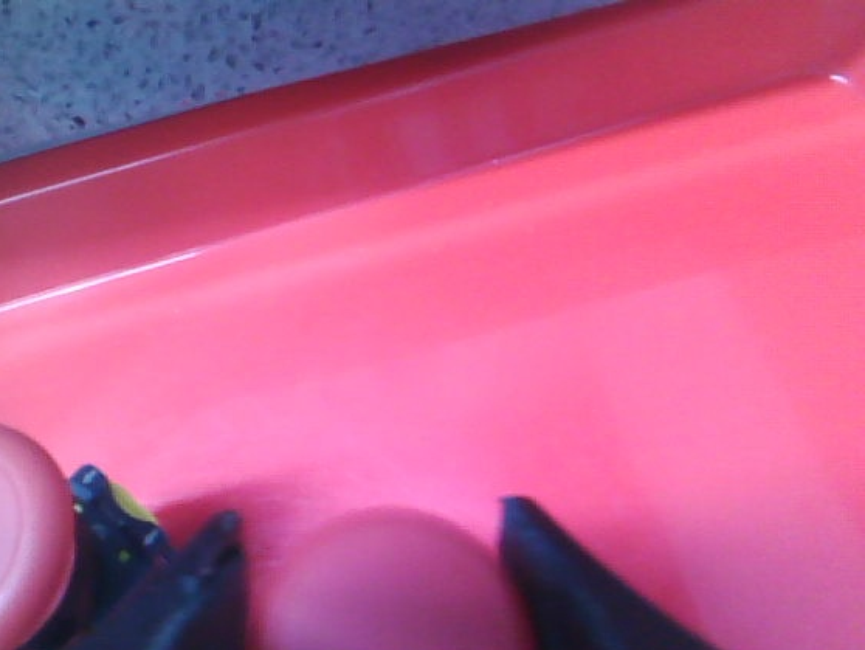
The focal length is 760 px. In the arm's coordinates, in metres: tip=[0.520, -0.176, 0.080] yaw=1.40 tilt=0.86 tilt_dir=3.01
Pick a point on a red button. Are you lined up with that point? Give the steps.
Red button: pixel (392, 636)
Going straight down, the gripper lands at: (384, 564)
Offset right in the image ≈ 0.001 m
Offset up in the image ≈ -0.014 m
Image right, in the arm's axes = (cos(yaw), sin(yaw)) = (cos(1.40), sin(1.40)) = (0.170, 0.985)
Image up, in the arm's axes = (-sin(yaw), cos(yaw)) = (-0.985, 0.170)
Move = offset right × image right + offset up × image up = 0.001 × (0.170, 0.985) + (-0.014) × (-0.985, 0.170) = (0.014, -0.001) m
Goal = tip + move = (0.520, -0.176) + (0.014, -0.001) = (0.534, -0.177) m
Length of the move = √(0.014² + (-0.001)²) = 0.014 m
Lined up (within 0.02 m)? 0.014 < 0.02, so yes
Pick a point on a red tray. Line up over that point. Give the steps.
Red tray: pixel (493, 311)
Going straight down, the gripper lands at: (384, 564)
Offset right in the image ≈ 0.029 m
Offset up in the image ≈ 0.081 m
Image right, in the arm's axes = (cos(yaw), sin(yaw)) = (cos(1.40), sin(1.40)) = (0.170, 0.985)
Image up, in the arm's axes = (-sin(yaw), cos(yaw)) = (-0.985, 0.170)
Move = offset right × image right + offset up × image up = 0.029 × (0.170, 0.985) + 0.081 × (-0.985, 0.170) = (-0.075, 0.042) m
Goal = tip + move = (0.520, -0.176) + (-0.075, 0.042) = (0.445, -0.134) m
Length of the move = √((-0.075)² + 0.042²) = 0.086 m
Lined up already (within 0.02 m)? 0.086 ≥ 0.02, so no
